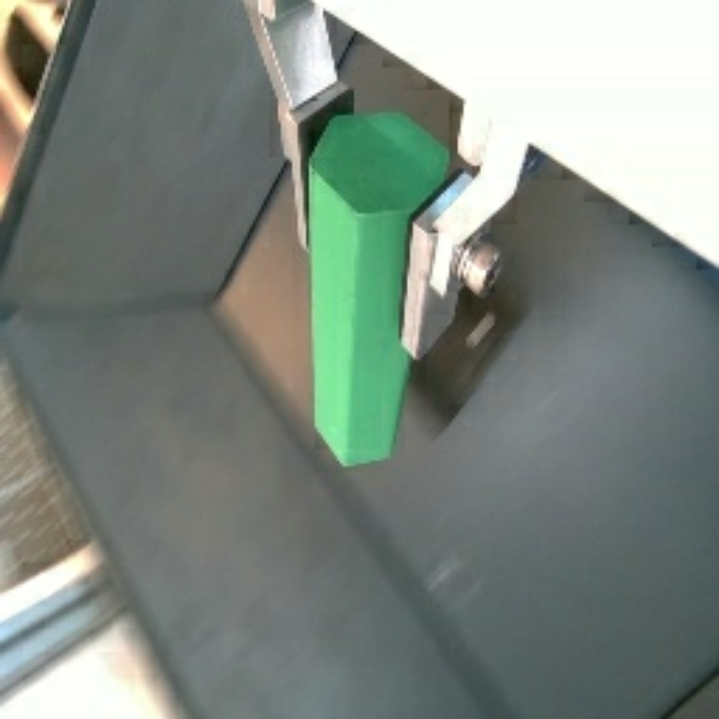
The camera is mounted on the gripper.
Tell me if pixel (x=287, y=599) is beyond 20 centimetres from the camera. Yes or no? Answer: yes
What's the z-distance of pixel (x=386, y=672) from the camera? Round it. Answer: I'd say 41 centimetres.
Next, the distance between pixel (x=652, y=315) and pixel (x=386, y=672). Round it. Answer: Best guess: 33 centimetres.
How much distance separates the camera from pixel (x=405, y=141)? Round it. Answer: Its depth is about 13 centimetres.
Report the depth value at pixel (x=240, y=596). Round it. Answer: Its depth is about 41 centimetres.
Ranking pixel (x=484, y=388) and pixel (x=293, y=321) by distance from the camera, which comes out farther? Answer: Pixel (x=293, y=321), I'd say.
